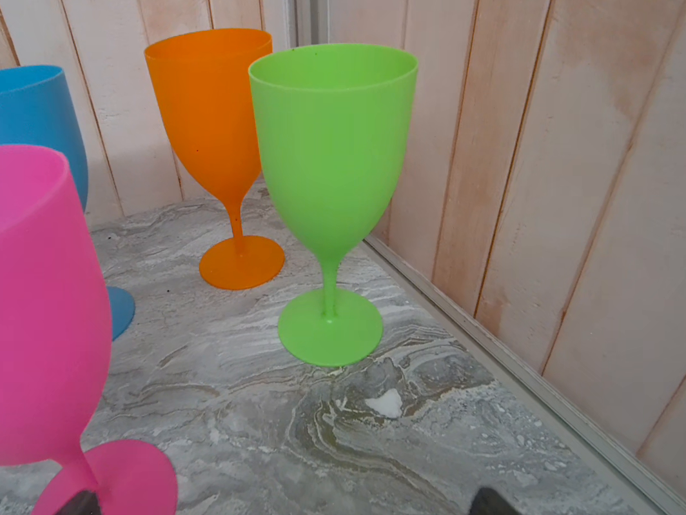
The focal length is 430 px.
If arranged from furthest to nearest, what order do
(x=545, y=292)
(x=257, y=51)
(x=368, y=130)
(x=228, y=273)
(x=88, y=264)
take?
(x=228, y=273) → (x=545, y=292) → (x=257, y=51) → (x=368, y=130) → (x=88, y=264)

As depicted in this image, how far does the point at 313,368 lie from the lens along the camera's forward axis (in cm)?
28.1

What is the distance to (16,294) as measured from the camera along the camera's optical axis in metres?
0.103

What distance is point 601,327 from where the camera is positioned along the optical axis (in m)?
0.296

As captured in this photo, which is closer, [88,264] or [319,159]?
[88,264]

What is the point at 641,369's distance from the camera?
11.10 inches

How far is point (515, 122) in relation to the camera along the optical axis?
31.2cm

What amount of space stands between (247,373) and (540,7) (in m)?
0.275

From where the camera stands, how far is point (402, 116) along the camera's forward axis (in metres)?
0.211

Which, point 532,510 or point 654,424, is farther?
point 654,424

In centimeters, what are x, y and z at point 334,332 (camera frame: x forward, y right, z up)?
(30.2, -0.9, -4.9)

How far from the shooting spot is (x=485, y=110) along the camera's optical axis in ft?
1.081

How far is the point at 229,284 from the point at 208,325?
0.045 meters

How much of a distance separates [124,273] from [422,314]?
0.252 metres

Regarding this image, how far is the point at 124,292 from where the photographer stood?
0.336 meters

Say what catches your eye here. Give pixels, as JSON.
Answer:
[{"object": "green glass", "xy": [330, 155]}]

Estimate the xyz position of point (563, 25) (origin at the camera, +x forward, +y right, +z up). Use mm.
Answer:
(269, 122, 123)

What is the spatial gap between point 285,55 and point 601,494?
0.263 metres
